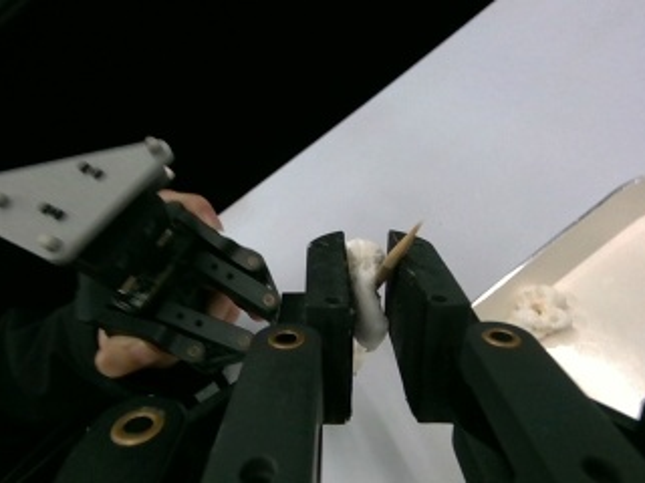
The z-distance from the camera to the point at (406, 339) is 88 mm.
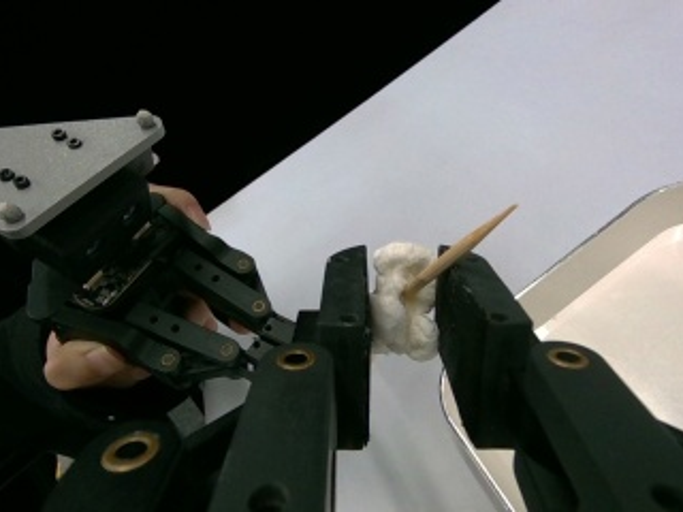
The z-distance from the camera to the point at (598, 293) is 197 mm.
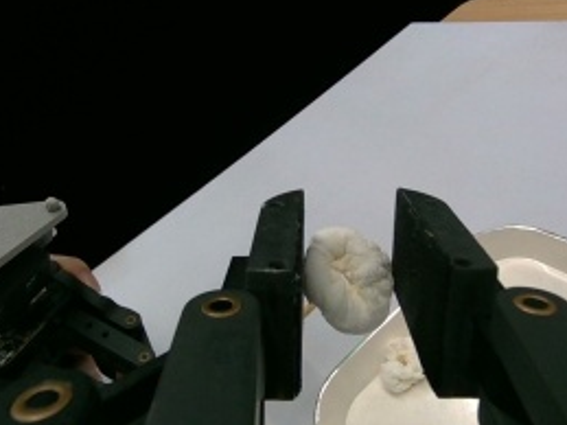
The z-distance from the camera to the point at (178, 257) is 450 mm.
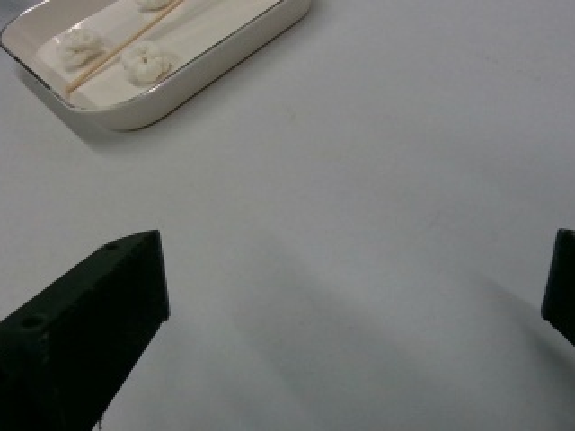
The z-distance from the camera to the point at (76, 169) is 180 mm.
